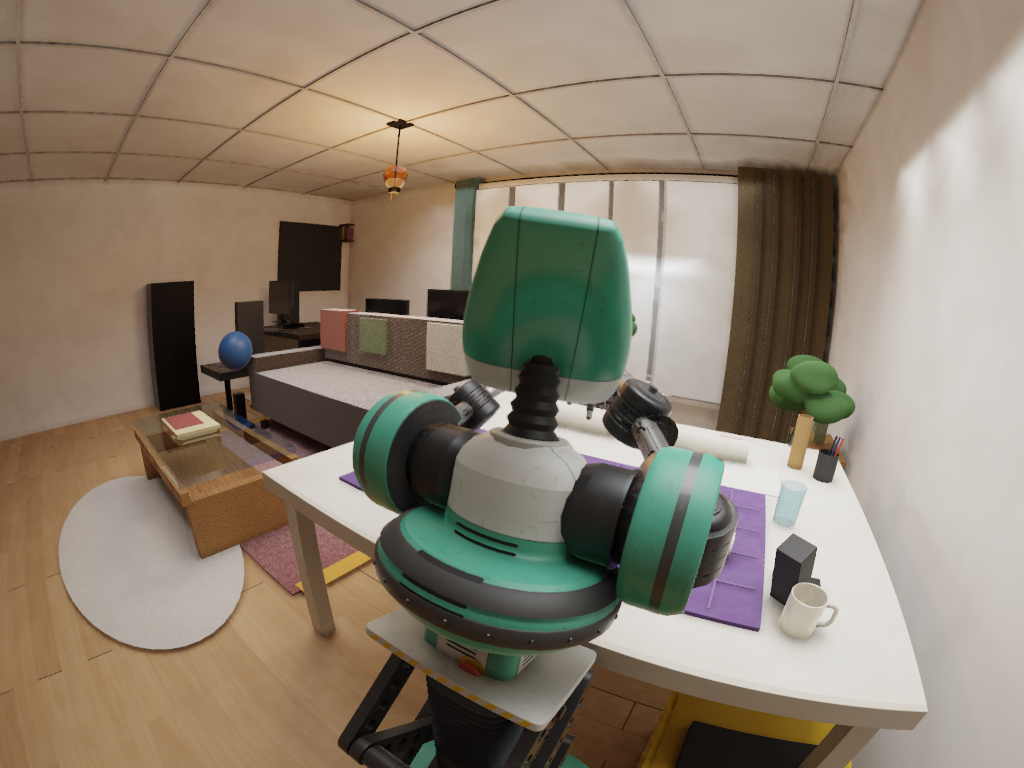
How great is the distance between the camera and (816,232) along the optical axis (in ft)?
9.170

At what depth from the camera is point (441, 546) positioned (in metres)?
0.467

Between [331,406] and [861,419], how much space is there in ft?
11.110

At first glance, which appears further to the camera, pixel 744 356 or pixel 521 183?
pixel 521 183

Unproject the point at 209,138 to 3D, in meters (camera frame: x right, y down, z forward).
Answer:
(-2.591, -2.103, 2.620)

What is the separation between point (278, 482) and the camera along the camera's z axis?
1195 millimetres

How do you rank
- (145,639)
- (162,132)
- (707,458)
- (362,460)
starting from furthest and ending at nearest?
(162,132) → (145,639) → (362,460) → (707,458)

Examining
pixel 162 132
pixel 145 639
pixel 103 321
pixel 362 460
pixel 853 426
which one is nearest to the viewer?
pixel 362 460

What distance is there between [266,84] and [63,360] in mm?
3774

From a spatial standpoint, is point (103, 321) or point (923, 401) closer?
point (923, 401)

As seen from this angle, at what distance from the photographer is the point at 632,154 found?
3429 millimetres

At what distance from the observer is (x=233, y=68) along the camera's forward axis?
1.640 meters

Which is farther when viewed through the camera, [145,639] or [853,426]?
[853,426]

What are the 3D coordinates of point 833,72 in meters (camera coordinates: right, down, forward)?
(1.637, -1.586, 1.337)

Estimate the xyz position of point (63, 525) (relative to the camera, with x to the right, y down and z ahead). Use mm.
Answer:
(-2762, 872, 1501)

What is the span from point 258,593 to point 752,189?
14.481ft

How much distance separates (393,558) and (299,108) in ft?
10.710

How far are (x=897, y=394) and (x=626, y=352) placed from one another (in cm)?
180.1

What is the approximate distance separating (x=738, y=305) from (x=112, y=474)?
5.328 meters

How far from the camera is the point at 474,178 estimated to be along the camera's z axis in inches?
177.40

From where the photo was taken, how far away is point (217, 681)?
41.01 inches

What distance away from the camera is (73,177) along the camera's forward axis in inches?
95.37

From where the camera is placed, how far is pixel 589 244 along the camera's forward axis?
15.49 inches
